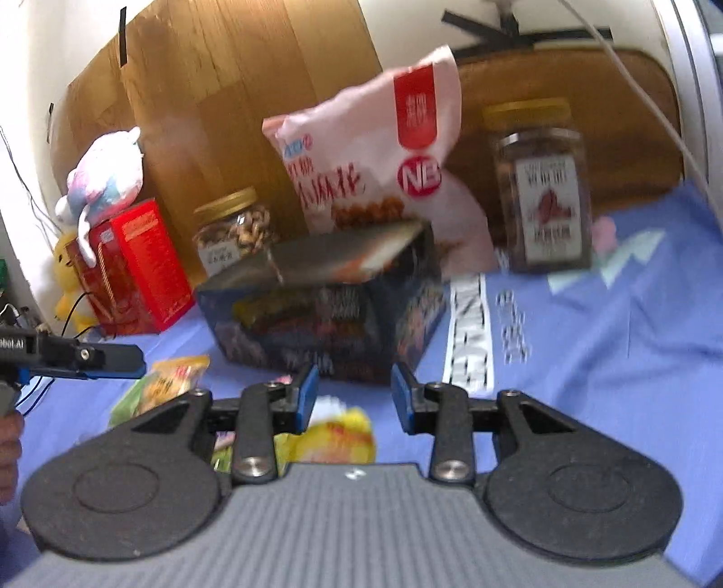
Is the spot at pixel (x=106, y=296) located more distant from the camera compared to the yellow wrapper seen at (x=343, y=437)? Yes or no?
Yes

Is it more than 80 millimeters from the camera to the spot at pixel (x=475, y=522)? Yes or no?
No

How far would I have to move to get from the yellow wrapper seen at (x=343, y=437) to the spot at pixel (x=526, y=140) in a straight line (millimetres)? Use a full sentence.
The distance of the yellow wrapper seen at (x=343, y=437) from the spot at pixel (x=526, y=140) is about 271 millimeters.

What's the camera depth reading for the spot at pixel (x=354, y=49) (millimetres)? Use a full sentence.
The distance between the camera and the spot at pixel (x=354, y=49) comes out to 327 millimeters.

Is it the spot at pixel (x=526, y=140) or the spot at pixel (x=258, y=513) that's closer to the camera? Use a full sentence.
Comparing the spot at pixel (x=526, y=140) and the spot at pixel (x=258, y=513), the smaller distance from the camera belongs to the spot at pixel (x=258, y=513).

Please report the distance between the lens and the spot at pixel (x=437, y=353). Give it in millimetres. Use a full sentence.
Looking through the camera, the spot at pixel (x=437, y=353) is about 245 millimeters away.

